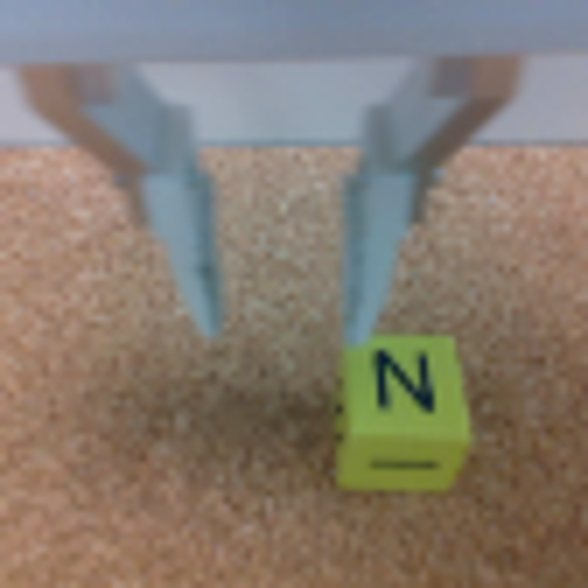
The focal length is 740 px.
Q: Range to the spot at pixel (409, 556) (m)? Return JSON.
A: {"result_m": 0.219}
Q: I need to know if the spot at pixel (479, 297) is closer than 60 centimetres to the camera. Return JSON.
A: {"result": true}
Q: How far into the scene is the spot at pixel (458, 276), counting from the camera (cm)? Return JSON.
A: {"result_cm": 28.7}
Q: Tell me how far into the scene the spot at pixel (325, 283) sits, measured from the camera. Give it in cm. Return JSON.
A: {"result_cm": 28.1}
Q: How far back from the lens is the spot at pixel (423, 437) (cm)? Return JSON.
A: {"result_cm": 20.4}
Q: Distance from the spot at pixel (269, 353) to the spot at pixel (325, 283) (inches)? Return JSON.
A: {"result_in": 1.5}
